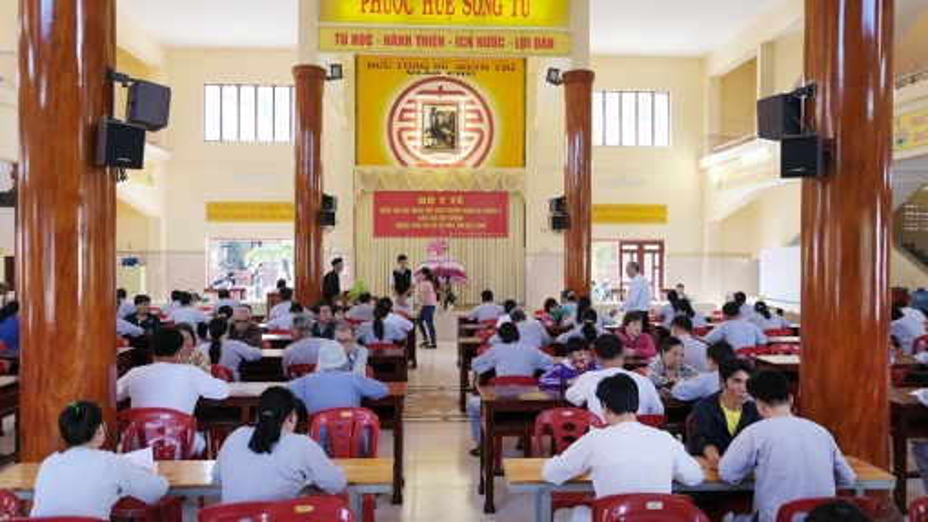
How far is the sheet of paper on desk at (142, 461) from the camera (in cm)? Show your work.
Opposite edges: (122, 455), (153, 455)
Real size ≈ 14.1 cm
Size in pixels = 153 - 122 = 31 px
Focal length ≈ 810 px
Distance from the camera = focal length × real size / size in pixels = 810 × 14.1 / 31 = 368.4 cm
